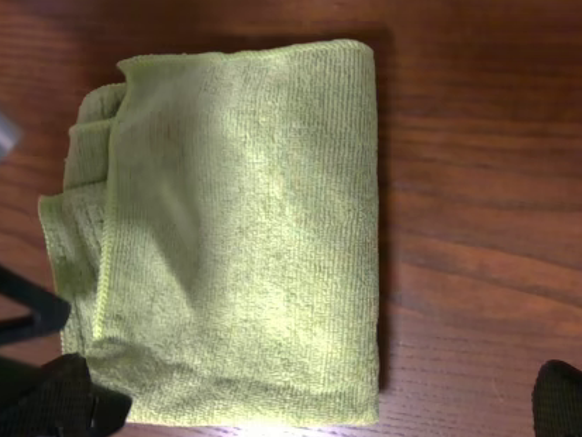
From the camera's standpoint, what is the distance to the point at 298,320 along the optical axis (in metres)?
0.19

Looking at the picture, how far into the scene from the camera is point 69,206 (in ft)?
0.74

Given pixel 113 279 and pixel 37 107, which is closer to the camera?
pixel 113 279

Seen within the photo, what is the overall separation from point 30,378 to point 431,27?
0.651 feet

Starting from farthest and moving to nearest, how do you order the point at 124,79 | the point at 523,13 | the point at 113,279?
1. the point at 124,79
2. the point at 113,279
3. the point at 523,13

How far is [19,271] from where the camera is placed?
0.26 meters

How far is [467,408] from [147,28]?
0.24m

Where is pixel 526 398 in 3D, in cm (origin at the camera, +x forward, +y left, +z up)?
(19.5, -10.4, -7.9)

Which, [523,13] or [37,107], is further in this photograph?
[37,107]

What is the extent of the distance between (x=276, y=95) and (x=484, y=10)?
98mm

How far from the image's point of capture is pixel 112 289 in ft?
0.72

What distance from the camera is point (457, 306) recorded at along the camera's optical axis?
202 mm

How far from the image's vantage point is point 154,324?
21.6 cm

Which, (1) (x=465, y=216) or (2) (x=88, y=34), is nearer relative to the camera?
(1) (x=465, y=216)

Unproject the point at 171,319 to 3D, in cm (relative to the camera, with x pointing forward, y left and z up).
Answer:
(21.3, 5.5, -4.7)

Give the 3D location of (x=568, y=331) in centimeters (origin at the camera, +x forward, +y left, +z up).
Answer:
(19.0, -12.0, -4.9)

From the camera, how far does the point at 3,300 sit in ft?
0.87

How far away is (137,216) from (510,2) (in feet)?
0.63

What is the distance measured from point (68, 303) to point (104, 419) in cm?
7.5

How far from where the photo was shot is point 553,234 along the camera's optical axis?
0.19 metres

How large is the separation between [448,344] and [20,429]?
0.572 ft

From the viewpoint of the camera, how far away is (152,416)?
0.21 metres

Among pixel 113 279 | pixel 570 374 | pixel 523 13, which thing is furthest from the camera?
pixel 113 279
